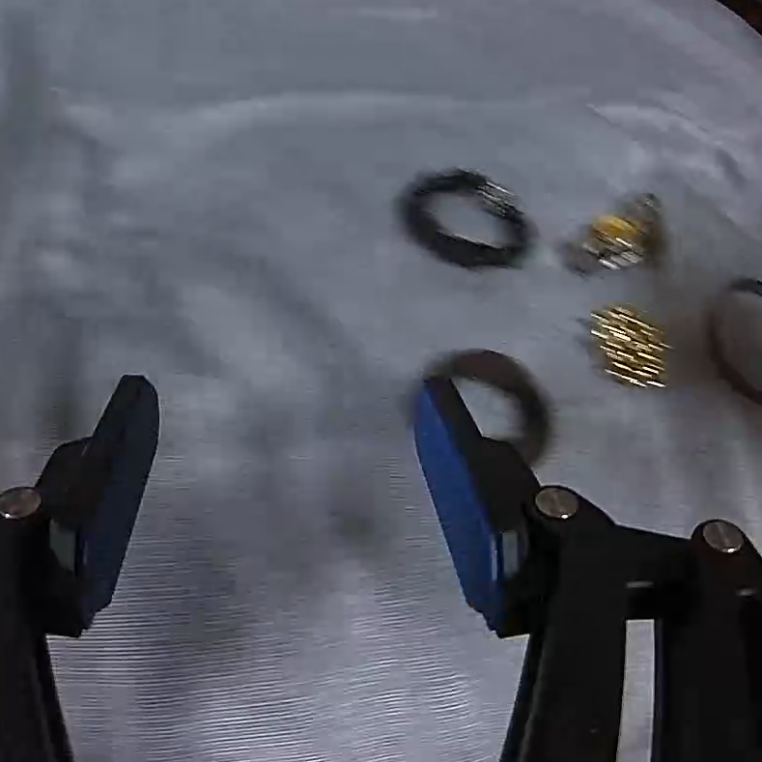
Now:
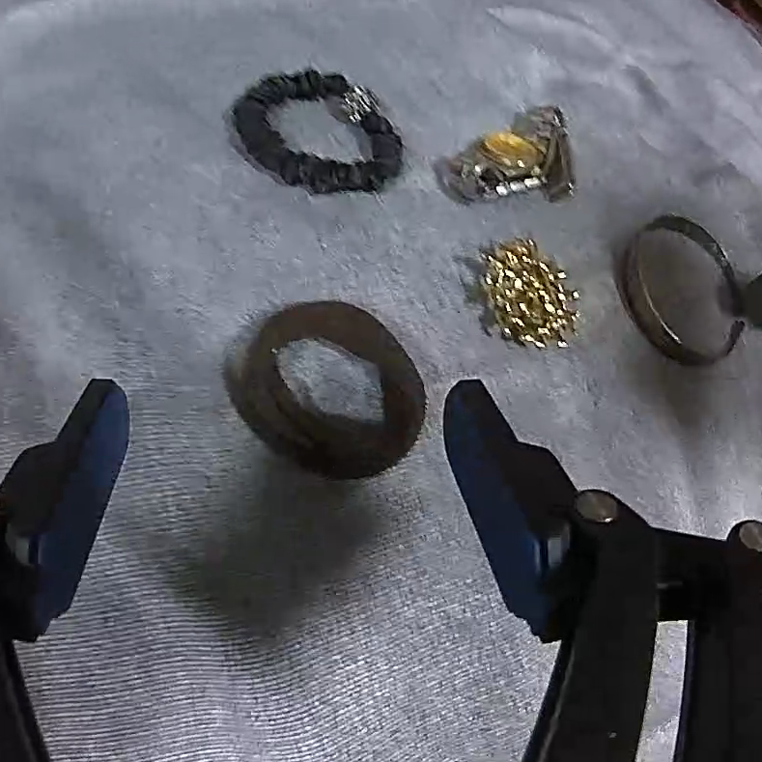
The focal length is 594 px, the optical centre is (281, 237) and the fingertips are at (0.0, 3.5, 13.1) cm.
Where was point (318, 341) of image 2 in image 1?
[474, 380]
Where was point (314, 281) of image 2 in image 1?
[468, 335]
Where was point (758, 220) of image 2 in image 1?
out of view
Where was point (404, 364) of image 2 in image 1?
[535, 398]
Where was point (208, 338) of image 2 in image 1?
[387, 378]
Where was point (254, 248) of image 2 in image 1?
[420, 310]
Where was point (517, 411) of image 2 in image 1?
[622, 436]
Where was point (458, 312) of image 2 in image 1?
[576, 359]
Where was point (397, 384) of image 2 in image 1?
[533, 412]
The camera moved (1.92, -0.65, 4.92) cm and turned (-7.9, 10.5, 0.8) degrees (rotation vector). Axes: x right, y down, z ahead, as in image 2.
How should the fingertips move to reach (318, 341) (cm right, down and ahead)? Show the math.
Same point in image 1: (474, 380)
Lens distortion: too large to triangulate
Depth ≈ 15.7 cm
Right of the camera = (x - centre x) · depth / focal length = (318 - 281) · 15.7 / 594 = 1.0 cm
Down from the camera = (y - centre y) · depth / focal length = (341 - 237) · 15.7 / 594 = 2.7 cm
Offset = (right, down, depth) - fingertips = (1.0, 2.7, 15.7) - (0.0, 3.5, 13.1) = (1.0, -0.8, 2.6) cm
Would the fingertips close on that exact spot? no
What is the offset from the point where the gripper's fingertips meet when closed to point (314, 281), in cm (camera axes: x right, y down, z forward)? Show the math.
Same point in image 1: (468, 335)
Lens distortion: too large to triangulate
Depth ≈ 16.8 cm
Right of the camera = (x - centre x) · depth / focal length = (314 - 281) · 16.8 / 594 = 0.9 cm
Down from the camera = (y - centre y) · depth / focal length = (281 - 237) · 16.8 / 594 = 1.2 cm
Offset = (right, down, depth) - fingertips = (0.9, 1.2, 16.8) - (0.0, 3.5, 13.1) = (0.9, -2.3, 3.7) cm
Would the fingertips close on that exact spot? no
